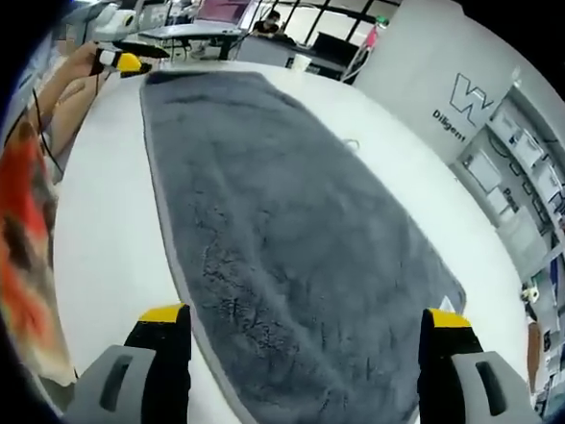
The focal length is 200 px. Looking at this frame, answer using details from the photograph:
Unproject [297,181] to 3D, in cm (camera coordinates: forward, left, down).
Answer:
(24.6, -1.8, -3.8)

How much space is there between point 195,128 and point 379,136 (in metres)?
0.474

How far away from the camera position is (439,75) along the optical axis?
1.477 meters

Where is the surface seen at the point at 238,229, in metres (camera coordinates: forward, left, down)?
(0.184, 0.040, 0.016)

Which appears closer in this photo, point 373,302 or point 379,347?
point 379,347

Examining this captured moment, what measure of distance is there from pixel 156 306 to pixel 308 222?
16.4 centimetres

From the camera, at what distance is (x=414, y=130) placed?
2.056 meters

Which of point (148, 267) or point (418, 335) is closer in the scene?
point (148, 267)

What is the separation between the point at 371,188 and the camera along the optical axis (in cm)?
29.3

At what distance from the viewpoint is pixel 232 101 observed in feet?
1.106

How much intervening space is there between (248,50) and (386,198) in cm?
288.2

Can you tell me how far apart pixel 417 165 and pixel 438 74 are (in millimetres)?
2377

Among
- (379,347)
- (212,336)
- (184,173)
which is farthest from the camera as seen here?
(184,173)

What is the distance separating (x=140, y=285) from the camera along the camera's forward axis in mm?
123

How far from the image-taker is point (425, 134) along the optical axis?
196.4 centimetres

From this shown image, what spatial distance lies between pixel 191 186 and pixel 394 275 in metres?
0.244

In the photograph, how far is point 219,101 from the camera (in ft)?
1.063

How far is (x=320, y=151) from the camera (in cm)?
31.0

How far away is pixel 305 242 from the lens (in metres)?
0.193

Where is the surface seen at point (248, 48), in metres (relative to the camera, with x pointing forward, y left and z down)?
(2.065, 0.518, -2.209)

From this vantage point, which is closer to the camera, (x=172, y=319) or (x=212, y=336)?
(x=172, y=319)

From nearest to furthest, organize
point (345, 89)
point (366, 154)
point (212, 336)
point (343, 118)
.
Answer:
point (212, 336)
point (366, 154)
point (343, 118)
point (345, 89)

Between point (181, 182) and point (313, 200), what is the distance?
0.150 metres
